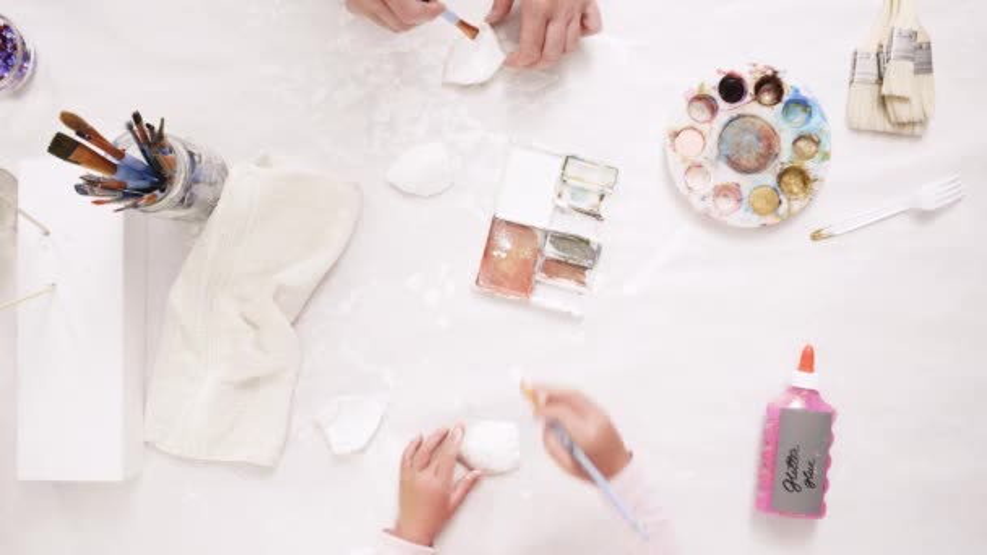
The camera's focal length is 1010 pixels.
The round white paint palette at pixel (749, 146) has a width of 16.5 cm.
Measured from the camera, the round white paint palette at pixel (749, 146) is 101.5 cm away.
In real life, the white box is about 30.6 cm long.
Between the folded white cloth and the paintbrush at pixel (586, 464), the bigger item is the folded white cloth.
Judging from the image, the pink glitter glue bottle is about 16.9 cm long.
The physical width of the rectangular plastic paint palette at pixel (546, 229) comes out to 11.3 cm.
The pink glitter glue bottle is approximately 6.3 cm in width.
